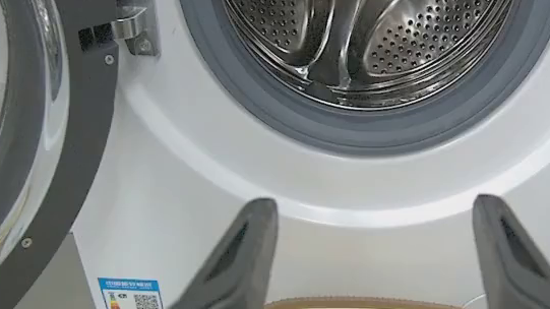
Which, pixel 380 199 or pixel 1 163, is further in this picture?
pixel 380 199

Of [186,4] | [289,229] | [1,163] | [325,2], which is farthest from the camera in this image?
[325,2]

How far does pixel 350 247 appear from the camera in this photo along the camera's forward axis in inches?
21.20

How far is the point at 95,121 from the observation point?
0.437 meters

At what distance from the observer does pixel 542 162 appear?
46.0 cm

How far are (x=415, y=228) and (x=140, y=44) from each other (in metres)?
0.320

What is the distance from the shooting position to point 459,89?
0.471m

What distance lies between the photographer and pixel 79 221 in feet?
1.873

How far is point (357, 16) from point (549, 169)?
1.328ft

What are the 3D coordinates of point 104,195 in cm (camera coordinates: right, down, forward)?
(-17.1, 4.4, 54.9)

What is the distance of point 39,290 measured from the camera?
2.642 ft

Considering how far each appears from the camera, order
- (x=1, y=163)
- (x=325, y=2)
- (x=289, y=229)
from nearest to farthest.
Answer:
(x=1, y=163)
(x=289, y=229)
(x=325, y=2)

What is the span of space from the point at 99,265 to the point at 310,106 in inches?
11.87

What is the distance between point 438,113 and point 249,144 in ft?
0.630

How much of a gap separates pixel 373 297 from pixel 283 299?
0.362 ft

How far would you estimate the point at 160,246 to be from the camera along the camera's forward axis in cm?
57.3

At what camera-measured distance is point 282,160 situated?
1.708ft

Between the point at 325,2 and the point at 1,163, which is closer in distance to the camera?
the point at 1,163

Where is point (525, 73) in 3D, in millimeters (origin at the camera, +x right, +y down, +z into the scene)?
(232, -78, 437)

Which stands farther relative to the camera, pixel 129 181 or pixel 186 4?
pixel 129 181

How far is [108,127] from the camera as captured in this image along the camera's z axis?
452 millimetres

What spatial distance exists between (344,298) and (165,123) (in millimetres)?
260

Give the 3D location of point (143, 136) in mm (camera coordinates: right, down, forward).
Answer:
(-122, -15, 509)
